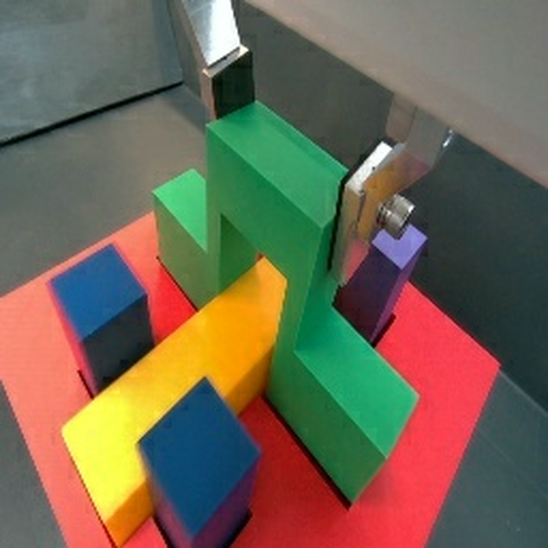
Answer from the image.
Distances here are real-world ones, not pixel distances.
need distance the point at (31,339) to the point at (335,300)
179 millimeters
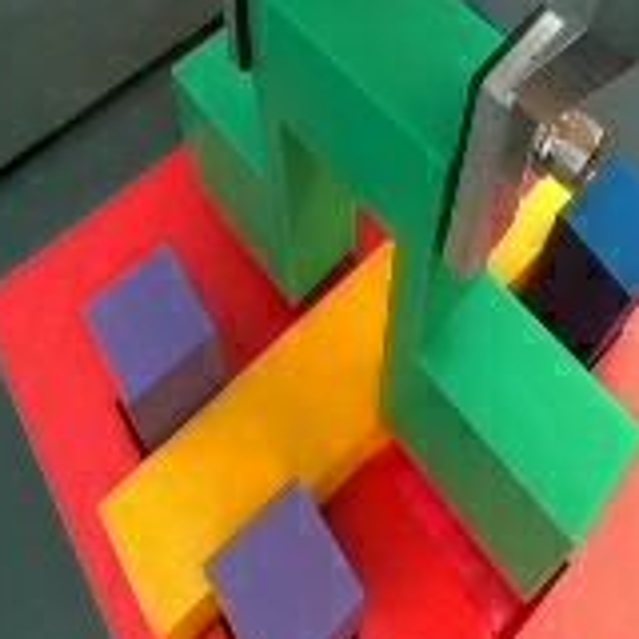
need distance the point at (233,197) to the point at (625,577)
168 millimeters
